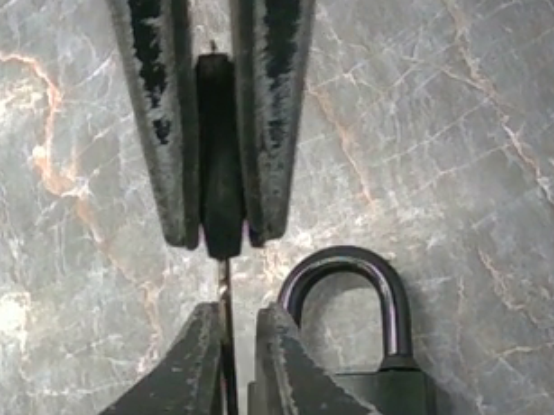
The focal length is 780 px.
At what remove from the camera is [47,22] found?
0.329 metres

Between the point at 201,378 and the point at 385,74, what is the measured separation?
0.179 meters

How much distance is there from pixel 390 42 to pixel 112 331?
139mm

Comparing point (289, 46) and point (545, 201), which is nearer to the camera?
point (289, 46)

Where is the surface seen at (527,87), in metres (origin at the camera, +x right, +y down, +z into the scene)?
(0.078, -0.037, 0.246)

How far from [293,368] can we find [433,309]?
0.136 meters

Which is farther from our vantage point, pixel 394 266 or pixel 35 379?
pixel 35 379

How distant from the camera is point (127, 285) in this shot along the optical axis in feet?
0.906

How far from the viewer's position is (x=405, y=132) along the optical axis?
25.6cm

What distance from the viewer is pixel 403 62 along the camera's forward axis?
264 mm

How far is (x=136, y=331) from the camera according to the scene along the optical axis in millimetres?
270

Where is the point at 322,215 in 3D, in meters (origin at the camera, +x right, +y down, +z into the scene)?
(0.015, 0.003, 0.258)

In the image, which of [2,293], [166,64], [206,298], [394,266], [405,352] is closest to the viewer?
[166,64]

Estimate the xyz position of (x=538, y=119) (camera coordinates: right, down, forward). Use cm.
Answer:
(8.0, -2.7, 24.2)

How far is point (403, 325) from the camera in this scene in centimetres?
22.3

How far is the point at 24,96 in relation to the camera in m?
0.322

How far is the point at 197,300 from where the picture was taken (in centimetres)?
26.5

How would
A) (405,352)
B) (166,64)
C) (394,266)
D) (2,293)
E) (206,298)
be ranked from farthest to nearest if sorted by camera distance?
(2,293) → (206,298) → (394,266) → (405,352) → (166,64)

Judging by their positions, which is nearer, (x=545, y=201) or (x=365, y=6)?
(x=545, y=201)

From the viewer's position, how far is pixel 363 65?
0.883ft

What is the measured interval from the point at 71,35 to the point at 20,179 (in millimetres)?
64

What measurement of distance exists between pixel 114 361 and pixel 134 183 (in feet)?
0.216

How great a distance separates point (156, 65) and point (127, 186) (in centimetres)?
20.6
